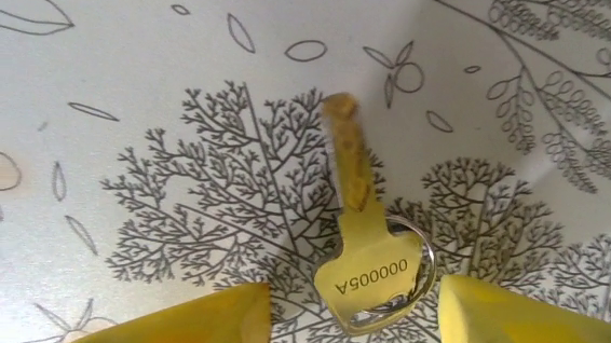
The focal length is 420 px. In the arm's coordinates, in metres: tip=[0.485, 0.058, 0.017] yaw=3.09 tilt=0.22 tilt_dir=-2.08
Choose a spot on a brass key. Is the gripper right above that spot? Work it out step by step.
Brass key: pixel (367, 262)
Where the gripper would land: (357, 297)
Error right in the image: about 0.002 m
Error up in the image: about 0.010 m
Image right, in the arm's axes = (cos(yaw), sin(yaw)) = (cos(3.09), sin(3.09)) = (-0.999, 0.052)
Image up, in the arm's axes = (-sin(yaw), cos(yaw)) = (-0.052, -0.999)
Move = error right * image right + error up * image up = 0.002 * (-0.999, 0.052) + 0.010 * (-0.052, -0.999) = (-0.003, -0.010) m
Target = tip + move = (0.485, 0.058) + (-0.003, -0.010) = (0.482, 0.048) m
Length of the move = sqrt((-0.003)^2 + (-0.010)^2) = 0.010 m
Lined up (within 0.02 m)? 0.010 < 0.02, so yes
